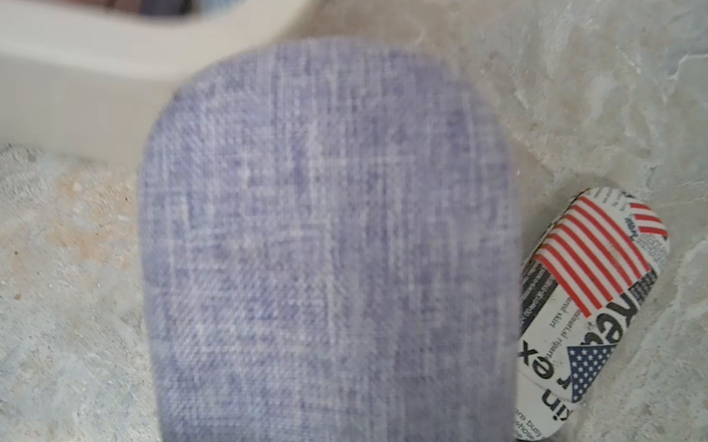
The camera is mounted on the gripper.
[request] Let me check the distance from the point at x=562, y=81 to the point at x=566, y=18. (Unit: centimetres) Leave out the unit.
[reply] 5.1
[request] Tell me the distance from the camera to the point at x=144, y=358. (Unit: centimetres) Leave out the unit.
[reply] 24.5
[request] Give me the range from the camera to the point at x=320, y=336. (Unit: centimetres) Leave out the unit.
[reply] 6.0
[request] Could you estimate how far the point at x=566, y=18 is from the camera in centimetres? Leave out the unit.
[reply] 32.9
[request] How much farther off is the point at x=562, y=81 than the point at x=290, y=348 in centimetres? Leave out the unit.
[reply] 25.7
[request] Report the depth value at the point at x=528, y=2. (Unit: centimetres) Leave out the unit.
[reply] 32.8
